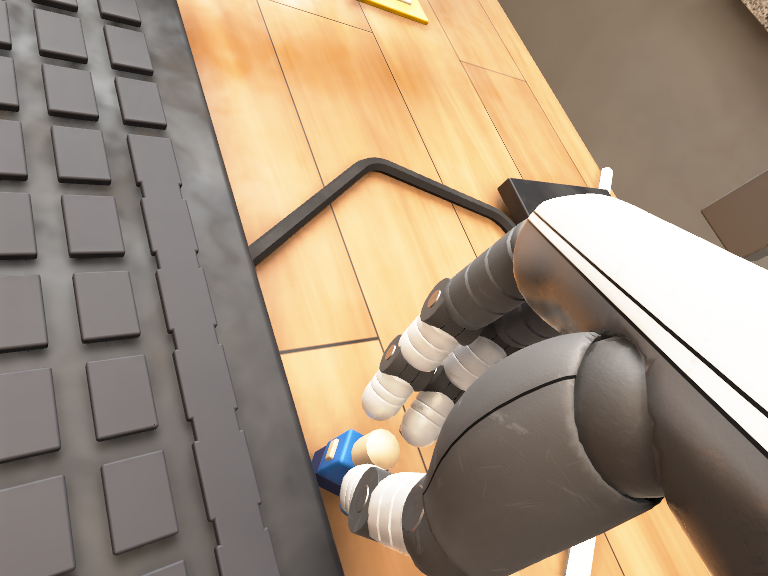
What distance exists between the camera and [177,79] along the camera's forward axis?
12.43 inches

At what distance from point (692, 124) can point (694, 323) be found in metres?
1.812

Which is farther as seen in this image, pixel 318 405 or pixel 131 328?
pixel 318 405

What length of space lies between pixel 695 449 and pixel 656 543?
37.6cm

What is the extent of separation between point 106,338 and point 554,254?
18.6cm

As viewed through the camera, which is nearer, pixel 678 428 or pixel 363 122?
pixel 678 428

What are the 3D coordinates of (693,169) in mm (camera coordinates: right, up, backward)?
(968, 371, -1573)

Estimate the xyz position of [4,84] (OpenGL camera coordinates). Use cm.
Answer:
(-18.6, 10.0, -24.7)

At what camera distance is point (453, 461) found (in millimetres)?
117

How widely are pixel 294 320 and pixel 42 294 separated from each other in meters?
0.129

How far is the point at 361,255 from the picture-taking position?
0.359 meters

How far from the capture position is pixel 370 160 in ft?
1.315

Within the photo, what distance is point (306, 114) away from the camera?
1.321 feet

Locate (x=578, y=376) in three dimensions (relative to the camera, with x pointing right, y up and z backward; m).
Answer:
(0.039, -0.018, -0.101)

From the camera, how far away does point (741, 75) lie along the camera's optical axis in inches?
57.49

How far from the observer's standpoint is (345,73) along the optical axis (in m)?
0.461

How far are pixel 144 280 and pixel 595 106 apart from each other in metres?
1.913

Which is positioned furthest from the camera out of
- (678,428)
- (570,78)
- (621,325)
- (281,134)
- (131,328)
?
(570,78)

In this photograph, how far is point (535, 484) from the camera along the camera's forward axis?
0.101 m

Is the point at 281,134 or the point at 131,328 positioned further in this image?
the point at 281,134

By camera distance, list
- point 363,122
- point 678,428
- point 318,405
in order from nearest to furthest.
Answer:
point 678,428 < point 318,405 < point 363,122

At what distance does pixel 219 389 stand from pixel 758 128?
173.6 centimetres

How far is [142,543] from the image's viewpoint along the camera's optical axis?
0.187 meters
